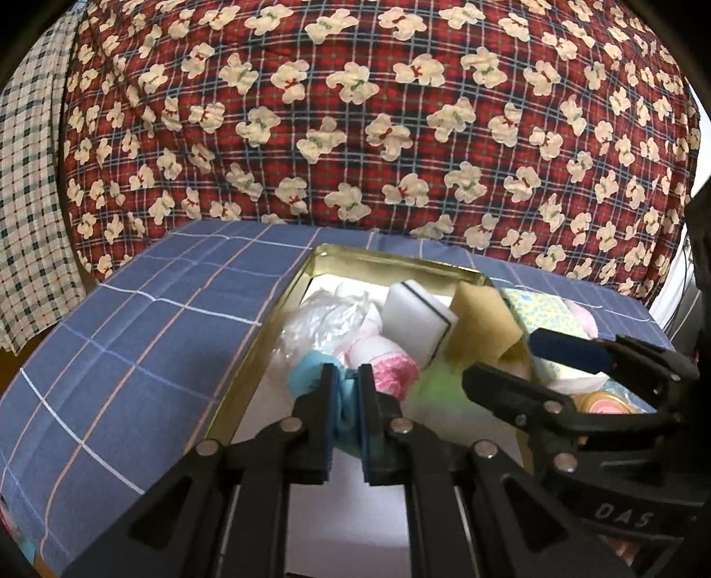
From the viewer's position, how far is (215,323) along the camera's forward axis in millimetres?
247

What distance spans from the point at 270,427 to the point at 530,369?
20.1cm

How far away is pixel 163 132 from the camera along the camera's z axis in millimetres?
366

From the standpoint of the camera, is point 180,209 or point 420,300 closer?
point 420,300

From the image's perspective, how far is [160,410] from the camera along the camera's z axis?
0.160 m

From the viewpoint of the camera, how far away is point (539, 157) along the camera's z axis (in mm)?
330

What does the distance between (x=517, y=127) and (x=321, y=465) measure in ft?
1.633

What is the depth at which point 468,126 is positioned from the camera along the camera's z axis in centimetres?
32.2

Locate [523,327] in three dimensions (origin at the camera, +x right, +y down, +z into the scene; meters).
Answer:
(0.158, 0.021, 0.208)

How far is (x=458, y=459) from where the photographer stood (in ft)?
0.214

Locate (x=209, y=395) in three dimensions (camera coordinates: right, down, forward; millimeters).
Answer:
(-107, 71, 182)

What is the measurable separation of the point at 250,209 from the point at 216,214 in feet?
0.281

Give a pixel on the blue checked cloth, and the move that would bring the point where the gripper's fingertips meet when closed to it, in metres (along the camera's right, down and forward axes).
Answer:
[133, 338], offset (-0.215, 0.000, 0.080)

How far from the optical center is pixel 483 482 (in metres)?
0.052

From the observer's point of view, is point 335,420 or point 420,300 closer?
point 335,420

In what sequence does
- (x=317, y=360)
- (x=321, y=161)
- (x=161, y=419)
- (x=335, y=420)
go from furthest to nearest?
(x=321, y=161)
(x=161, y=419)
(x=317, y=360)
(x=335, y=420)

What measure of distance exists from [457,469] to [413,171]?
41.8 centimetres

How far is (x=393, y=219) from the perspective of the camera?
0.447m
